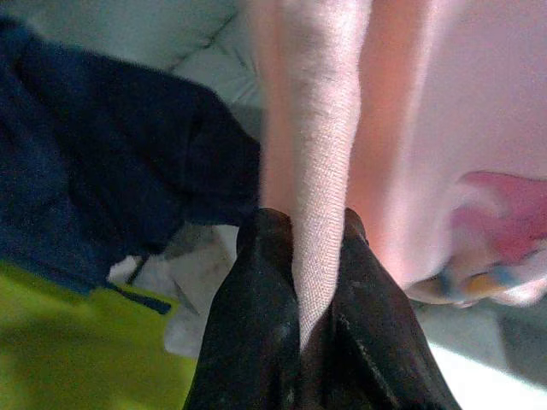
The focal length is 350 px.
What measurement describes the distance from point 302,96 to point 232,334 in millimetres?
42

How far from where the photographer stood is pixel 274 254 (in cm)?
6.6

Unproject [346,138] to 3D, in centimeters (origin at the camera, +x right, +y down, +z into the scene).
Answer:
(1.2, -1.2, 6.2)

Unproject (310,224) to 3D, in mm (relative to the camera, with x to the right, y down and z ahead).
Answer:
(6, 4, 63)

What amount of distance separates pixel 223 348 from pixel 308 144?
37 mm

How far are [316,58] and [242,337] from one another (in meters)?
0.048

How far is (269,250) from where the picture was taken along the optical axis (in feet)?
0.217

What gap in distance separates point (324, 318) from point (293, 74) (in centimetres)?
4.3

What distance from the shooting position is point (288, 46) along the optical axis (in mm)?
60

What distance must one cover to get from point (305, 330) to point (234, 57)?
631 mm

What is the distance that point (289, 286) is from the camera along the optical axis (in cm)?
6.3

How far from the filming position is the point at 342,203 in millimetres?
63

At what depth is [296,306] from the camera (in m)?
0.061

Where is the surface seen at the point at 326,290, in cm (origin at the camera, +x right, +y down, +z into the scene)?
(0.9, 1.6, 6.2)

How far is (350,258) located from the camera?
64 millimetres

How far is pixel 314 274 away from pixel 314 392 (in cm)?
2.2

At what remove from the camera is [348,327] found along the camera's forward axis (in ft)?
0.185

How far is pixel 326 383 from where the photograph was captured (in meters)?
0.063
